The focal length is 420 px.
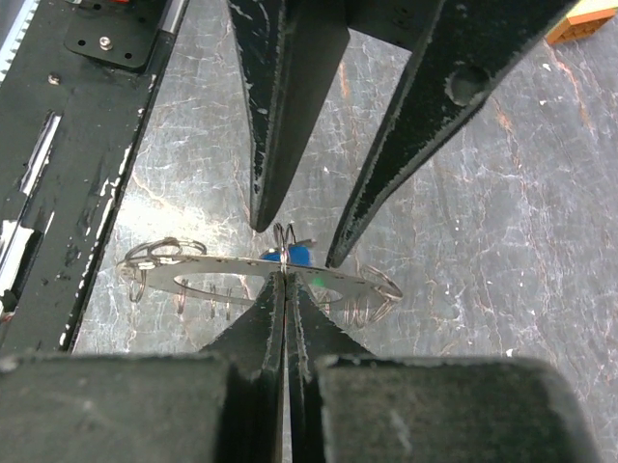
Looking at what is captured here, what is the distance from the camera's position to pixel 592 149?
1.468 ft

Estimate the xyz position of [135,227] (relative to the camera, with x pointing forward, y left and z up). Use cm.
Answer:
(32.8, 13.9, 0.3)

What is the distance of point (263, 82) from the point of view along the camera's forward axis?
0.358 ft

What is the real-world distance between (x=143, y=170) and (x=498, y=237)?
32.4cm

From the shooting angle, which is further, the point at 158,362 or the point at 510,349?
the point at 510,349

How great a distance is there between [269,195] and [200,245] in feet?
0.692

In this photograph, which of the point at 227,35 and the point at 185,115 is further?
the point at 227,35

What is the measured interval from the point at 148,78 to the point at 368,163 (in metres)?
0.316

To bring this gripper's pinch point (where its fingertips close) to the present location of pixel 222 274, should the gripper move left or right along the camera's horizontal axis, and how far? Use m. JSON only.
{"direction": "left", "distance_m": 0.061}

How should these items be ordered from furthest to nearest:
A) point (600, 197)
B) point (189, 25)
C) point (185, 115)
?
point (600, 197), point (189, 25), point (185, 115)

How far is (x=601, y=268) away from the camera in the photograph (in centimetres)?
41.1

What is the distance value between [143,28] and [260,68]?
32.3cm

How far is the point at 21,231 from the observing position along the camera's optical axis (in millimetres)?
308

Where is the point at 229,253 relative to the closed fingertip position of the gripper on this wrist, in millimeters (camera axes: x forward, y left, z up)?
(190, 57, -1)

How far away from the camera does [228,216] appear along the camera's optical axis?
13.65 inches

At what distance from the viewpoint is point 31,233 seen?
309mm

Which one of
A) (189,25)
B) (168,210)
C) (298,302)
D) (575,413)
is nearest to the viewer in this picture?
(575,413)

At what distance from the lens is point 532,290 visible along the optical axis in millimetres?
389

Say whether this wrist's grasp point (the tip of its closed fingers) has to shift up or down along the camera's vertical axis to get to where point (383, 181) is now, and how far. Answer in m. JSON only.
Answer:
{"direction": "up", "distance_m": 0.031}

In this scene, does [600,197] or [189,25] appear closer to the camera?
[189,25]

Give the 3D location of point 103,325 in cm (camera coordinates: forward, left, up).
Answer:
(30.5, 15.4, -7.1)

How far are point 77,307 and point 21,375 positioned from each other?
0.315 meters

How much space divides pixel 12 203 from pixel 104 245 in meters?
0.077

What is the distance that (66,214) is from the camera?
31.9 cm

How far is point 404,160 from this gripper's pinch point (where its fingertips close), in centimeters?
6.4

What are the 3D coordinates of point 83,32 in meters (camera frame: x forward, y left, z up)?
(0.351, 0.196, 0.173)

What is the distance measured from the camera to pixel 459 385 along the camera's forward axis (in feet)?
0.108
